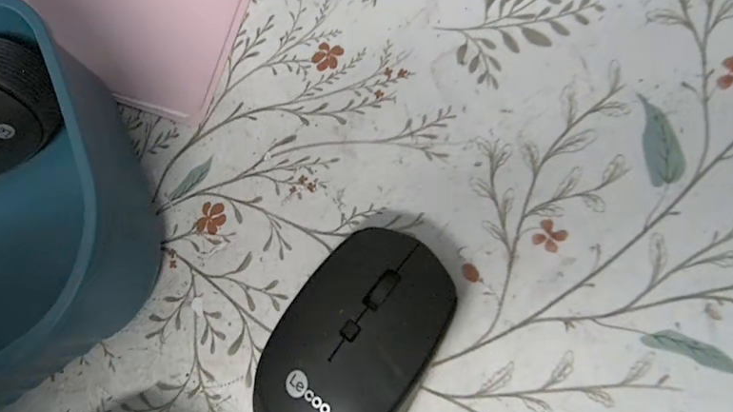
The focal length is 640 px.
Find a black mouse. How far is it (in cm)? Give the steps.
Pixel: (353, 352)
Edge pixels: (280, 316), (415, 389)
Apparent span = sqrt((415 - 280)^2 + (389 - 316)^2) = 153 px
True span ≈ 5.8 cm
Distance = focal length * true span / apparent span = 640 * 5.8 / 153 = 24.3 cm
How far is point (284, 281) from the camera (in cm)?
28.7
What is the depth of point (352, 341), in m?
0.241
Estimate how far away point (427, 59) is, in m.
0.285
